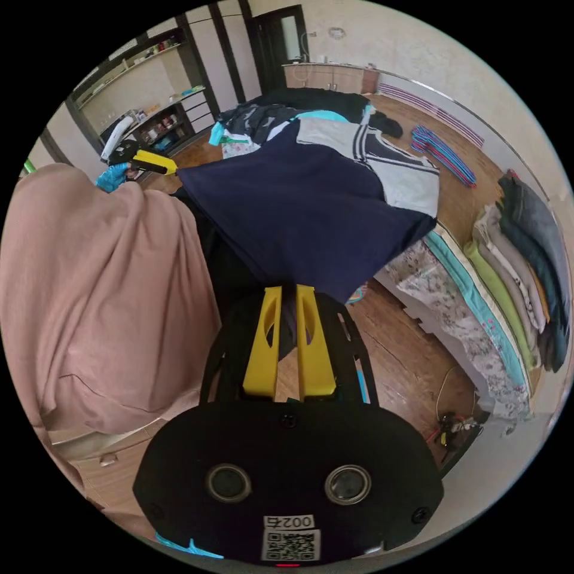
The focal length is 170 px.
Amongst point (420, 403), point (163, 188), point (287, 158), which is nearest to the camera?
point (287, 158)

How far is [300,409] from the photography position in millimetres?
48

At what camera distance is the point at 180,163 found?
231.0 centimetres

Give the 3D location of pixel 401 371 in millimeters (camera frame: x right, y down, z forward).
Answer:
(878, 635, 1026)

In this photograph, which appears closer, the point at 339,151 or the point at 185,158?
the point at 339,151

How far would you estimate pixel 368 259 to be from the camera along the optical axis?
0.435 m

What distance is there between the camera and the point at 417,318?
3.566 feet

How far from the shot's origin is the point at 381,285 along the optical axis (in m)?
1.238

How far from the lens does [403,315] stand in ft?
3.769

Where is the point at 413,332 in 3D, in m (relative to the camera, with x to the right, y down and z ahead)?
(1.010, 0.342, 1.098)

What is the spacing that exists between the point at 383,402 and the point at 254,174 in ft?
5.204

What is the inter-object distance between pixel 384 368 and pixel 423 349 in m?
0.388

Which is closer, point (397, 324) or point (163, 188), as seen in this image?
point (397, 324)

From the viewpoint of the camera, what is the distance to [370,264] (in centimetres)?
44.0

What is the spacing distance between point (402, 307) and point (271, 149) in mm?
1385

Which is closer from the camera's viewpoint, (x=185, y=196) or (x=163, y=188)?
(x=185, y=196)

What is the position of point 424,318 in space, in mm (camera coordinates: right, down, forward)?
(1008, 217, 983)

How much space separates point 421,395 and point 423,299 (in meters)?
0.897

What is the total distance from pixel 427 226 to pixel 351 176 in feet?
1.134

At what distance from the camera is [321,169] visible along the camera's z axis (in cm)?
54.2

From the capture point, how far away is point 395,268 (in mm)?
785

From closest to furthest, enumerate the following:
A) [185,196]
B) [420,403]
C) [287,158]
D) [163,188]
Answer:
[185,196], [287,158], [420,403], [163,188]

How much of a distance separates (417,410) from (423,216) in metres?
1.439
